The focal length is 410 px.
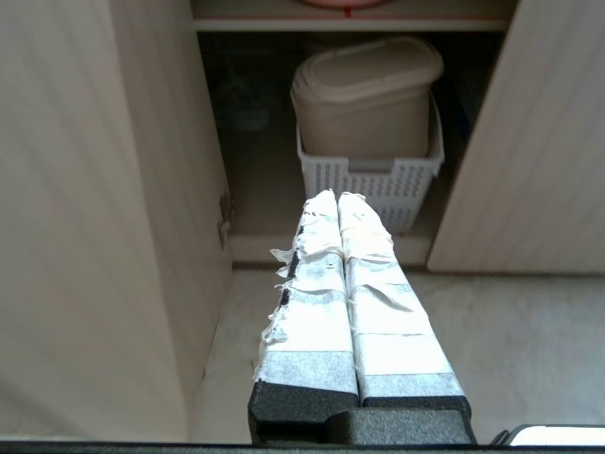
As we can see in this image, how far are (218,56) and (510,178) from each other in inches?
35.01

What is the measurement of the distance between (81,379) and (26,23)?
0.298 meters

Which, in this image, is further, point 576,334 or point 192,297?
point 576,334

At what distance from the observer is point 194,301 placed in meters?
0.633

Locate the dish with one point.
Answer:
(342, 2)

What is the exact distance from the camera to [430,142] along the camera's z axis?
787mm

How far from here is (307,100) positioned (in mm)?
668

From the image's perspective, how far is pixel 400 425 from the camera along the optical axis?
62 millimetres

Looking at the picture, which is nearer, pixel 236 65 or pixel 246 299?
pixel 246 299

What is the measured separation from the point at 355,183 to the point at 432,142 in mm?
166

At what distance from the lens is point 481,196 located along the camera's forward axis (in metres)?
0.669

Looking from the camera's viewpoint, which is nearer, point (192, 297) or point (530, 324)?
point (192, 297)

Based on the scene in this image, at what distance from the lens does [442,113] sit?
0.892m

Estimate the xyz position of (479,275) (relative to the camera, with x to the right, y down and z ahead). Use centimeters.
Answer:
(37.9, 10.5, 87.7)

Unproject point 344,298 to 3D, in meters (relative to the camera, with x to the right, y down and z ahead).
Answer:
(0.009, 0.015, 0.084)

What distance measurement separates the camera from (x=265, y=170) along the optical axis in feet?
3.318

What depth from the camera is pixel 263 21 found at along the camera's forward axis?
1.923 feet

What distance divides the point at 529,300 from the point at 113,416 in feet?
2.556
